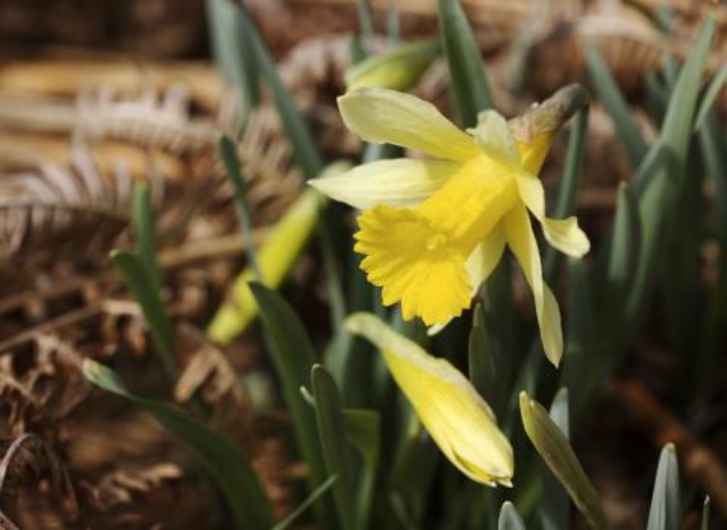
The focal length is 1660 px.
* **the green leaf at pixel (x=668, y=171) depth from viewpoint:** 38.9 cm.
